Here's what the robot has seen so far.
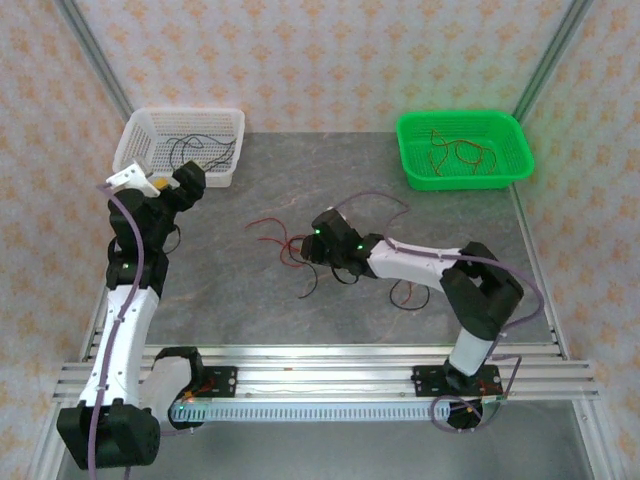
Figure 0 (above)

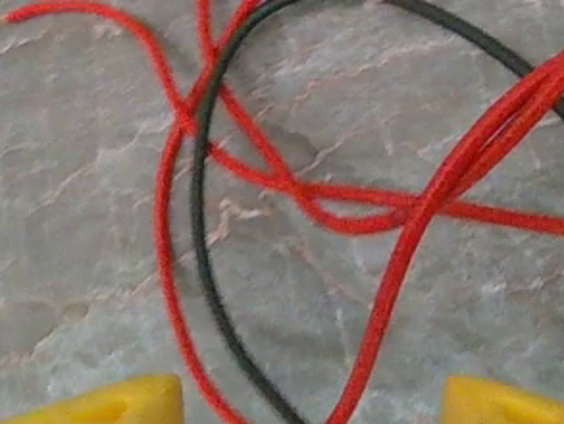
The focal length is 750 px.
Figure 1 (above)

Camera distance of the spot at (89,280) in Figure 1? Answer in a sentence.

The range from the camera to the spot at (89,280) in Figure 1 is 212 millimetres.

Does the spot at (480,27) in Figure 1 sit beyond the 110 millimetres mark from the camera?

yes

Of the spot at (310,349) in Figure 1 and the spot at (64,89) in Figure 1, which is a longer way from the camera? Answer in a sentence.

Of the pair the spot at (310,349) in Figure 1 and the spot at (64,89) in Figure 1, the one farther out is the spot at (64,89) in Figure 1.

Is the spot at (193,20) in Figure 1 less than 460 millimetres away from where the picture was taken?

yes

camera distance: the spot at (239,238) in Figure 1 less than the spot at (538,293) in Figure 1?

no

